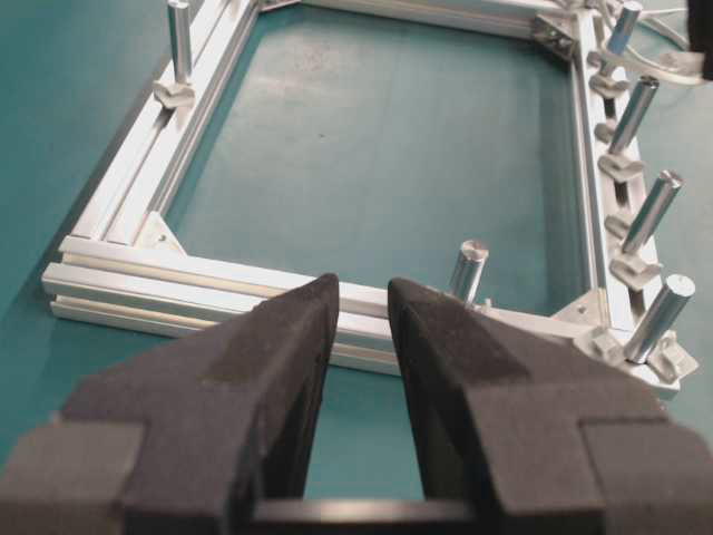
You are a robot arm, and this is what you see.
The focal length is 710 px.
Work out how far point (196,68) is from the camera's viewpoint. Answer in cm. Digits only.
46.2
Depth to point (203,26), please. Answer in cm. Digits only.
49.9
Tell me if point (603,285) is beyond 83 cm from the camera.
No
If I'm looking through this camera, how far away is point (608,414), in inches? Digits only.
2.9
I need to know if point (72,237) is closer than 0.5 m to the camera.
Yes
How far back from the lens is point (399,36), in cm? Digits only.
56.2
